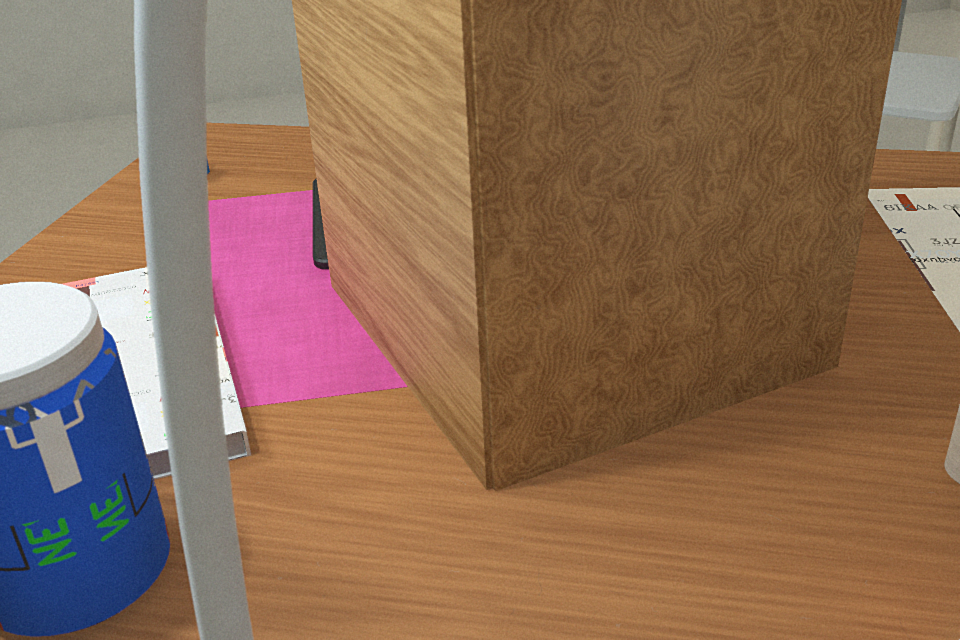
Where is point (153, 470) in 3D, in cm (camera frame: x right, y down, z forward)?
(-16.7, 7.7, 51.0)

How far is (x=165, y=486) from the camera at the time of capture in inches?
19.90

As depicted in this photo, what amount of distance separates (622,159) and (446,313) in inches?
4.39

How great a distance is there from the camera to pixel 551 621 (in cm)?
42.0

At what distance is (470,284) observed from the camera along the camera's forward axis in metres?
0.437

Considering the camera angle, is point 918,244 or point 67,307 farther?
point 918,244

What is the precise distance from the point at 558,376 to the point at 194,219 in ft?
0.933

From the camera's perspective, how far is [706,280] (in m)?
0.489

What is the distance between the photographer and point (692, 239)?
1.550 ft

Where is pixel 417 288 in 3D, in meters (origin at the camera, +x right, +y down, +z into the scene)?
(-0.032, -0.016, 0.506)

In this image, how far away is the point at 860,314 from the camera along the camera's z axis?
61.6 cm

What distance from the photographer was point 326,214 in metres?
0.636

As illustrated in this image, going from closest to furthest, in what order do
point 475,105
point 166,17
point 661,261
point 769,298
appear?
1. point 166,17
2. point 475,105
3. point 661,261
4. point 769,298

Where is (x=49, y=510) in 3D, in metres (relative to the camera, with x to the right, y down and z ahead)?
(-0.167, 0.074, 0.387)

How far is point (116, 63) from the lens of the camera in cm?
374.2

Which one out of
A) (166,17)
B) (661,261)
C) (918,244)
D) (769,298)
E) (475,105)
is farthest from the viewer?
(918,244)

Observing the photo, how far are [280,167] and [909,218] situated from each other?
1.663 feet

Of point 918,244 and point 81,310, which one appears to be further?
point 918,244

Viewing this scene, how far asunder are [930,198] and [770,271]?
1.044 feet

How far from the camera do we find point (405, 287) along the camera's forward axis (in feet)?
1.720

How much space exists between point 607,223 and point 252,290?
314mm

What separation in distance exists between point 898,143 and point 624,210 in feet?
10.332

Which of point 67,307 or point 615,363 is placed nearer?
point 67,307
